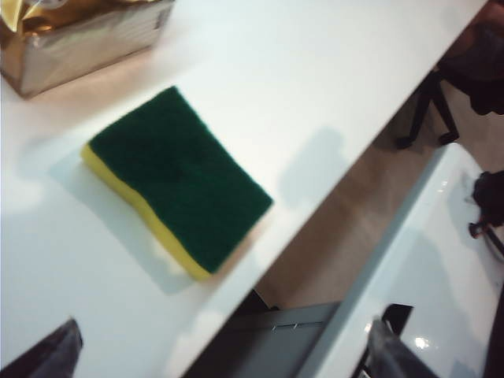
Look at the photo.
How should I move — left/right, up/down — so the gripper aims at the tissue pack at [87, 40], in mm? Answer in JSON. Use signs: + is right and up.
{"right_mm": -86, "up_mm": 56}
How far forward, along the gripper's axis, is the tissue pack at [87, 40] from the tips of the jaws, in mm? Answer in JSON.
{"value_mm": 146}
